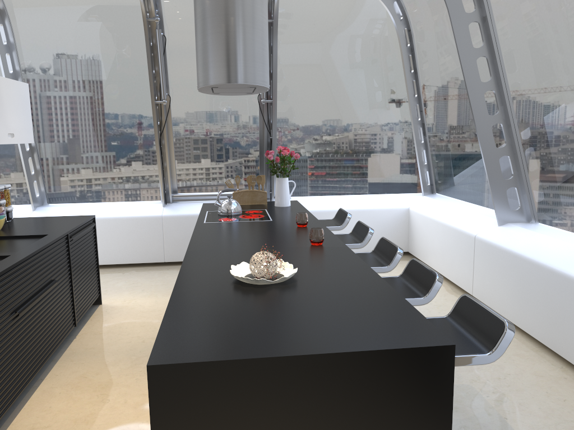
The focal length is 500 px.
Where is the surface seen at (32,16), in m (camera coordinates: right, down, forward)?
(-2.72, -2.12, 5.32)

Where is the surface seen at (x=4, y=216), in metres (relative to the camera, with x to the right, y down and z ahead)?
(-2.19, 0.01, 3.85)

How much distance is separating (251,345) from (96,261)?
336 centimetres

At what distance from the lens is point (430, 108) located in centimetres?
601

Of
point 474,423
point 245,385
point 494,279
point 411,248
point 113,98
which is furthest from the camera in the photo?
point 411,248

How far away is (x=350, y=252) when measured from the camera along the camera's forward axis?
2.98 meters

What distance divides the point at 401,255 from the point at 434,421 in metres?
1.47

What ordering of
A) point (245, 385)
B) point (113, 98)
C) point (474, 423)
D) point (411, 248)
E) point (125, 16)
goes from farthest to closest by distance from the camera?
point (411, 248) → point (113, 98) → point (125, 16) → point (474, 423) → point (245, 385)

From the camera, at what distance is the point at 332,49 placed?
586 centimetres

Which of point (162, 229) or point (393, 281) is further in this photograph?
point (162, 229)

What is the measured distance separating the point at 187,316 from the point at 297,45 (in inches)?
179

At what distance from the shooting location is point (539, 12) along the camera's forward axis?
355 cm

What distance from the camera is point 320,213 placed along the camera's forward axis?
20.2ft

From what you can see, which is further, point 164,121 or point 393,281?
point 164,121

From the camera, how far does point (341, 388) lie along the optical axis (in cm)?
163

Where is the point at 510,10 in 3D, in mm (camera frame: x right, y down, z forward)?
(1741, -1592, 3864)

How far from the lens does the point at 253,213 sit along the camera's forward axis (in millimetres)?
4537

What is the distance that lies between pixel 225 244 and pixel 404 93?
12.7 ft

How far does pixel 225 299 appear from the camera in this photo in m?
2.15

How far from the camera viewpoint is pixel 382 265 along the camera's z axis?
312cm

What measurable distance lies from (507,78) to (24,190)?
554 cm

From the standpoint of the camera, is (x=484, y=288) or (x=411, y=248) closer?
(x=484, y=288)

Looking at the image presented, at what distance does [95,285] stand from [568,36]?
4.24 metres
